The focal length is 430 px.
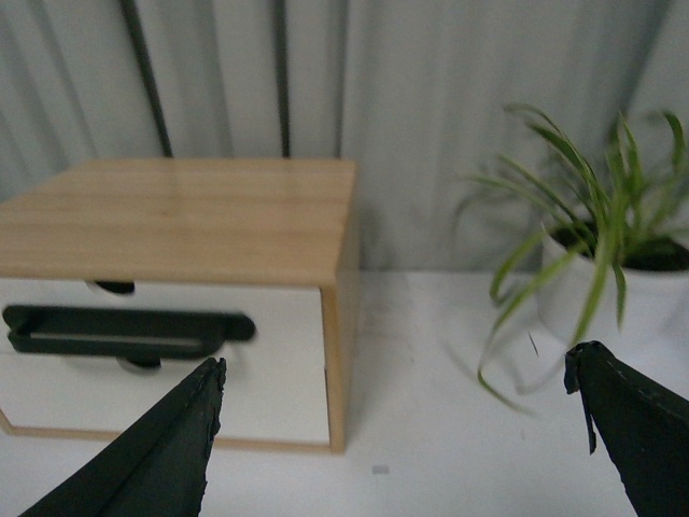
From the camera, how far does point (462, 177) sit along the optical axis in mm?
573

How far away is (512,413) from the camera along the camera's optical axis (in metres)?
0.450

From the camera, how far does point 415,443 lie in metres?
0.422

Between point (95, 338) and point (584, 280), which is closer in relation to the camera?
point (95, 338)

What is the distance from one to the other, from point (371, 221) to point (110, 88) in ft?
1.217

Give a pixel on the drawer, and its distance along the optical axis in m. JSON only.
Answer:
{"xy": [280, 355], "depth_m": 0.342}

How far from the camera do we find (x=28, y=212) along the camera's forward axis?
0.406 metres

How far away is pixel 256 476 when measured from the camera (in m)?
0.396

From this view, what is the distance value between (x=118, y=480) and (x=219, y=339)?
257mm

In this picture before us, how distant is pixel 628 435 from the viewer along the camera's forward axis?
8.3 centimetres

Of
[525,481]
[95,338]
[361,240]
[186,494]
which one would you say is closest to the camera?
[186,494]

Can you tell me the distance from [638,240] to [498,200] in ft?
0.566

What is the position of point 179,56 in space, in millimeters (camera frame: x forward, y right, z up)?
(495, -193, 241)

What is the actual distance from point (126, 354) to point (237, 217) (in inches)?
5.72

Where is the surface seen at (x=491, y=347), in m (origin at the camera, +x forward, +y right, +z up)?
(0.532, 0.182, -0.104)

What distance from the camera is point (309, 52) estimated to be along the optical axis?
483 millimetres

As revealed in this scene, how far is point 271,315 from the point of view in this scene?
1.048 ft

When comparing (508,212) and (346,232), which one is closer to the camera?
(346,232)
